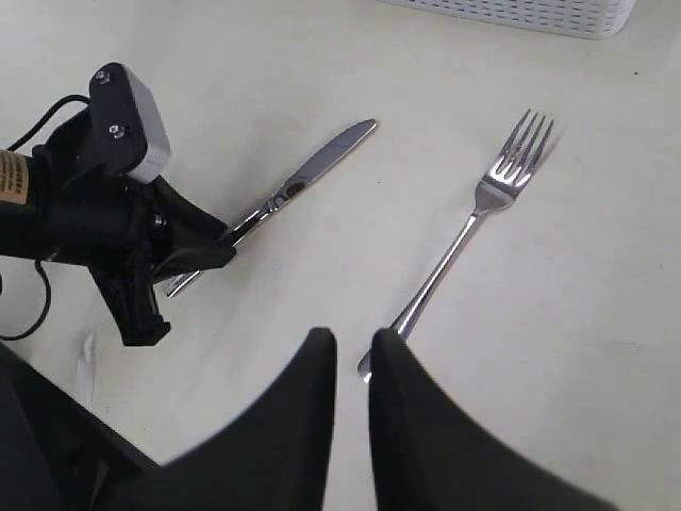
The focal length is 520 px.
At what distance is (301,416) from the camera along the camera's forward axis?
0.08 m

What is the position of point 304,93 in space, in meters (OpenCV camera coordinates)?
(-0.027, -0.112, 0.415)

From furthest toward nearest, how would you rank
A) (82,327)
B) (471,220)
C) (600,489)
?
1. (82,327)
2. (471,220)
3. (600,489)

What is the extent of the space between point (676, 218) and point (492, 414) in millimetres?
157

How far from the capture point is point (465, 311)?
338 mm

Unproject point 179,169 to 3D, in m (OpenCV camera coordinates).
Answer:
(-0.136, -0.055, 0.446)

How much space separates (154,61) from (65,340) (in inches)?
10.17

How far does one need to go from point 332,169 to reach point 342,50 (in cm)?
9.6

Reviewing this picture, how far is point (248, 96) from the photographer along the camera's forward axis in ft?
1.43

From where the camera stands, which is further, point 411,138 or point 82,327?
point 82,327

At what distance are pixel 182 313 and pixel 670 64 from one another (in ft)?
1.24

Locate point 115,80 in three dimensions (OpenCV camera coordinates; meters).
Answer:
(-0.114, -0.079, 0.269)

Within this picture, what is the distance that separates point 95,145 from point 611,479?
33.0 cm

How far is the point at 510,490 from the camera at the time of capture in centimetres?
5.9

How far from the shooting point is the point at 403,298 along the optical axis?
354 mm

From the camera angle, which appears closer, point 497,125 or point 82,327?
point 497,125

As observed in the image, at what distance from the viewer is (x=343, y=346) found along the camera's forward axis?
363 mm

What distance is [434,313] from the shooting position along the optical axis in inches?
13.57

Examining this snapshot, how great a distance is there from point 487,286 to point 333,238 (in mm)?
113

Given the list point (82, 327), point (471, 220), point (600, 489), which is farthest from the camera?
point (82, 327)

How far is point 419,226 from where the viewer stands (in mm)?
360

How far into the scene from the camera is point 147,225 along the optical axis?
0.31 metres

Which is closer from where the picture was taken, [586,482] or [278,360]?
[586,482]
